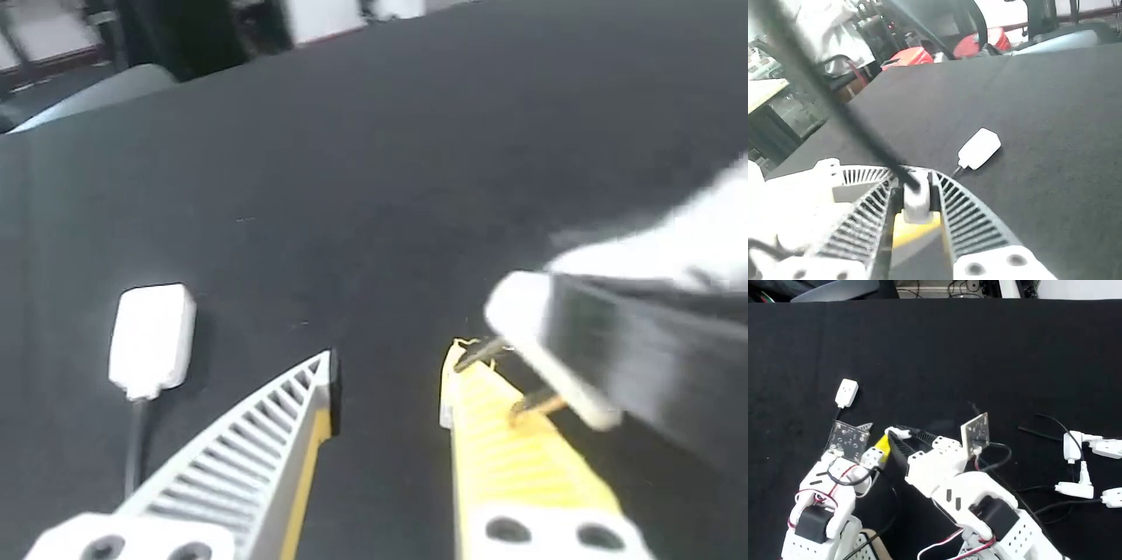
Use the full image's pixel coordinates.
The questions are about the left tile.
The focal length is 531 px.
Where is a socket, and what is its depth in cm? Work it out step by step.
Pixel: (151, 337)
Edge pixels: (111, 337), (192, 346)
Span in the image = sqrt((192 - 111)^2 + (346 - 337)^2) = 81 px
True span ≈ 3.9 cm
Depth = focal length * true span / span in the image = 531 * 3.9 / 81 = 25.6 cm
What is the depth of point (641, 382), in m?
0.07
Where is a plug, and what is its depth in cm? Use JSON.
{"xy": [534, 337], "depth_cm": 9.1}
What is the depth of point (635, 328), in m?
0.07
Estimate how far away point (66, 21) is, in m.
1.59
